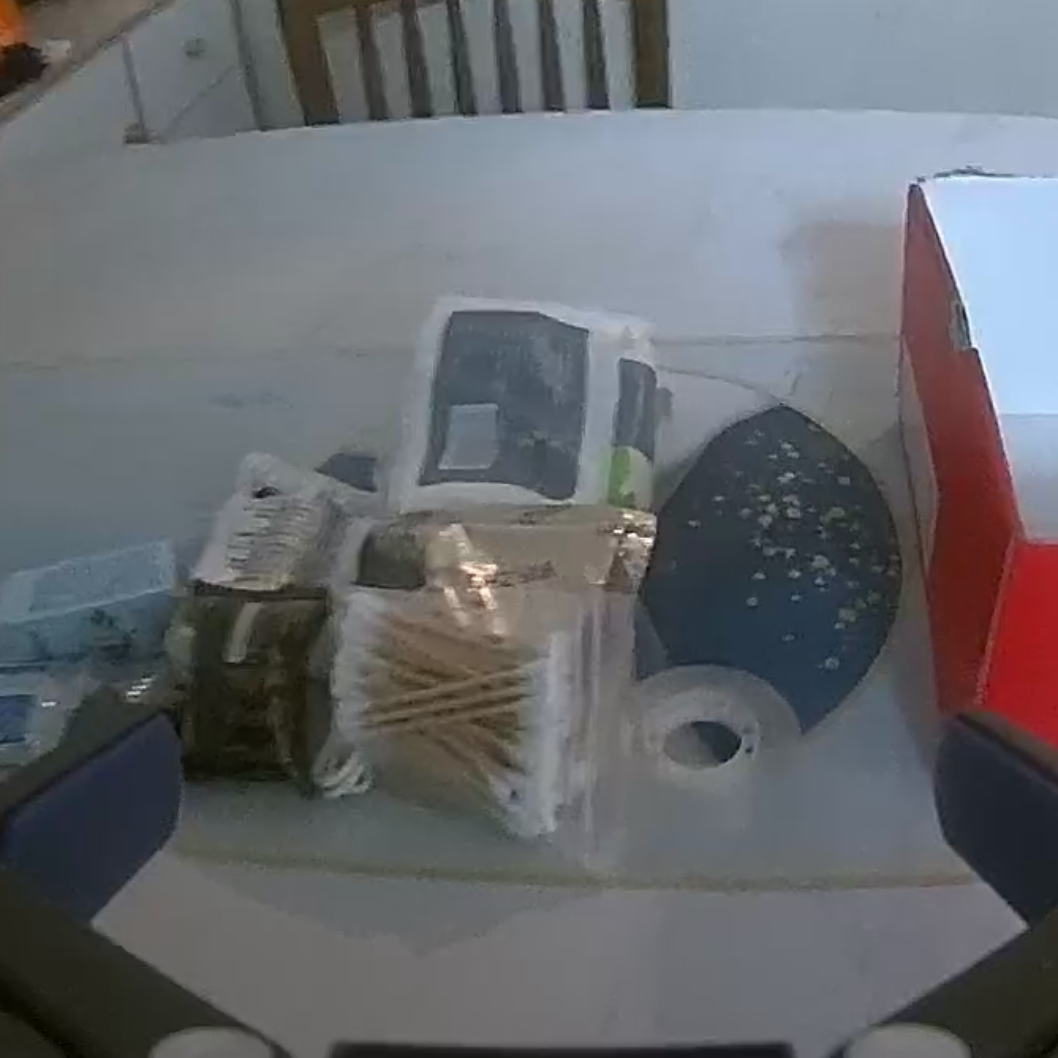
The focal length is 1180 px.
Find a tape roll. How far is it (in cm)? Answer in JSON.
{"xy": [699, 695], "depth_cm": 33.2}
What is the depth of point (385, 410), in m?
0.480
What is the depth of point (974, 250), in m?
0.415
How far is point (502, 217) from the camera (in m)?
0.617
